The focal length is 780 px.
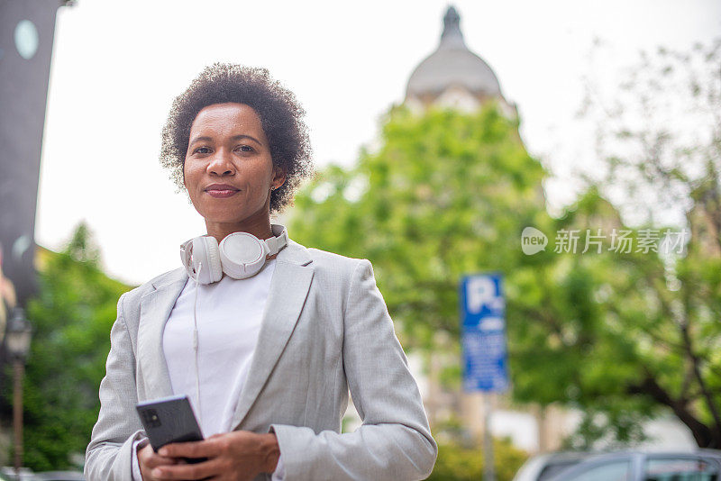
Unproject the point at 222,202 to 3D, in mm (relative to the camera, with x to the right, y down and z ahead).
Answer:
(-253, -70, 1431)

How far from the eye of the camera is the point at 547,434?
2475 centimetres

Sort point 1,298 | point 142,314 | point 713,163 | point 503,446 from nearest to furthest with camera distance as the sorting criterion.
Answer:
point 142,314 < point 713,163 < point 1,298 < point 503,446

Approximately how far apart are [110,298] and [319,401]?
16.7 meters

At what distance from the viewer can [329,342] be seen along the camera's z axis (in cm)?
136

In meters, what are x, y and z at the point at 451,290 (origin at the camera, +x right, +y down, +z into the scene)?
(1.57, 0.87, 13.51)

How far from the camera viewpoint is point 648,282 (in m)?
10.5

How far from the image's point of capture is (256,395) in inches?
49.9

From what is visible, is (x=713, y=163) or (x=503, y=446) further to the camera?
(x=503, y=446)

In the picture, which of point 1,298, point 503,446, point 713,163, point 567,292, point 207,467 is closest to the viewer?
point 207,467

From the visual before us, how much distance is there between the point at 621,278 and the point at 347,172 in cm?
604

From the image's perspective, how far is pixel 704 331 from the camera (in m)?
9.96

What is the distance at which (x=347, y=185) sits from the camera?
15.2 meters

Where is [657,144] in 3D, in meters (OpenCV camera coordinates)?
(3.61, -1.17, 9.48)

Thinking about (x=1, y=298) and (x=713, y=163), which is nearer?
(x=713, y=163)

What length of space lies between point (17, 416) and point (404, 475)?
10.8m

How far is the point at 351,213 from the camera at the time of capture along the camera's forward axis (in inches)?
551

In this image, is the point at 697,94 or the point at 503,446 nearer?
the point at 697,94

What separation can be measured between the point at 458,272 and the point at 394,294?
117cm

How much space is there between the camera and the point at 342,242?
1380 centimetres

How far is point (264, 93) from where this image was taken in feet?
5.09

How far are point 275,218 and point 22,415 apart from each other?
13.1 metres

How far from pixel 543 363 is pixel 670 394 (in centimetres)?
197
